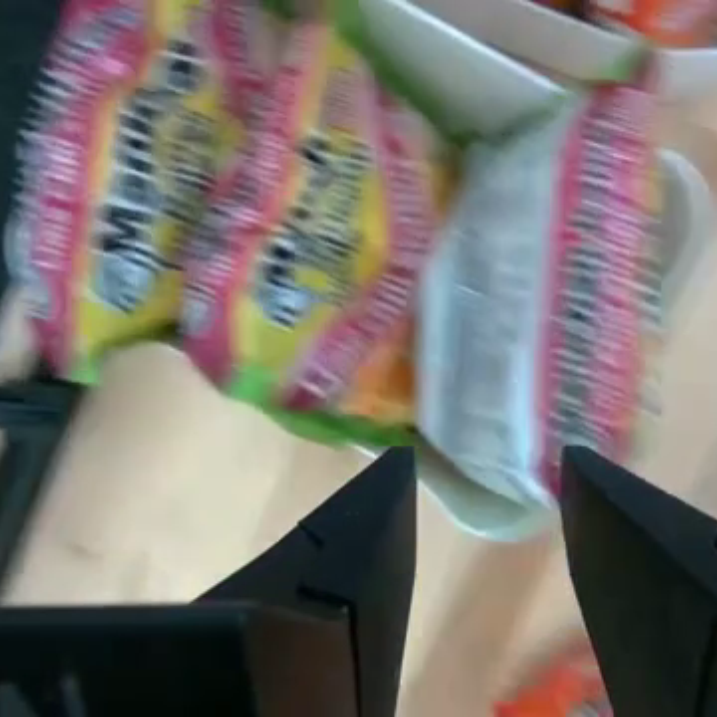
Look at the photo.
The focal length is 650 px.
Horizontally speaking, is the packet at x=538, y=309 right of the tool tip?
Yes
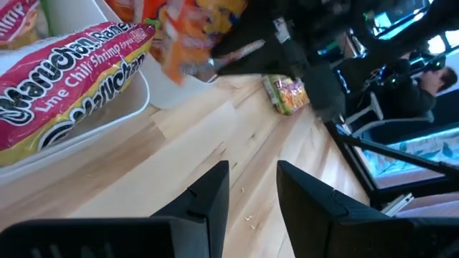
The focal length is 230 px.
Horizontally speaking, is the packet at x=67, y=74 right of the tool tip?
No
